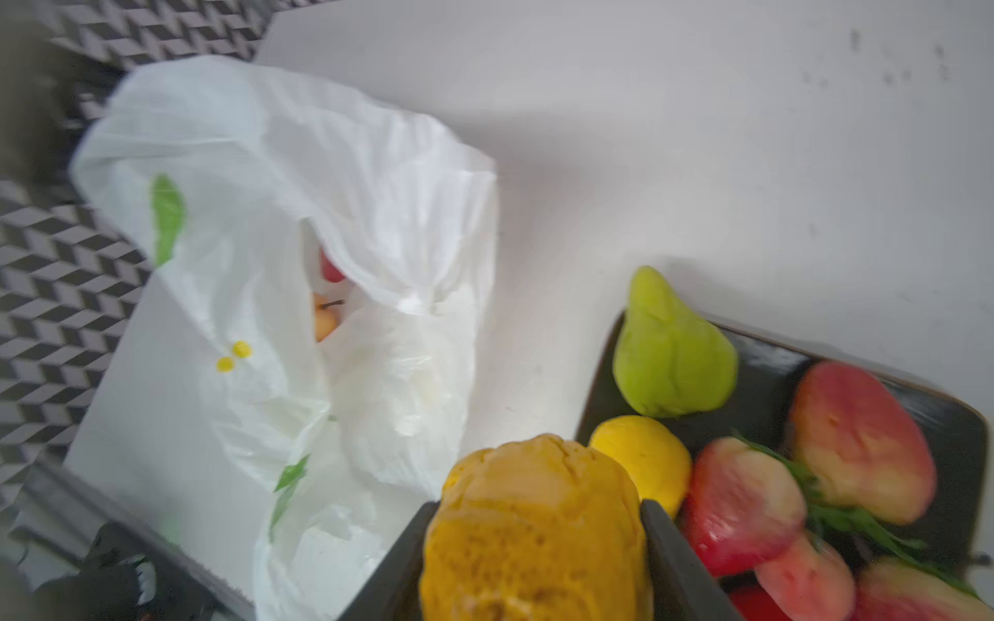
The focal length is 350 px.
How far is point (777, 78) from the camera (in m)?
0.276
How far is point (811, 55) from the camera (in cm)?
27.3
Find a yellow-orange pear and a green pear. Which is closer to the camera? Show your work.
Yellow-orange pear: at (537, 537), depth ≈ 6.2 cm
Green pear: at (672, 350), depth ≈ 17.9 cm
Depths: 6.2 < 17.9
Closer: yellow-orange pear
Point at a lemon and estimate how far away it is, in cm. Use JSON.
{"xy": [642, 457], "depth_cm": 18.8}
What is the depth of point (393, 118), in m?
0.163
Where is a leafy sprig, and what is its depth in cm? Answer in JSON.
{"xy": [839, 516], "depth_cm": 16.5}
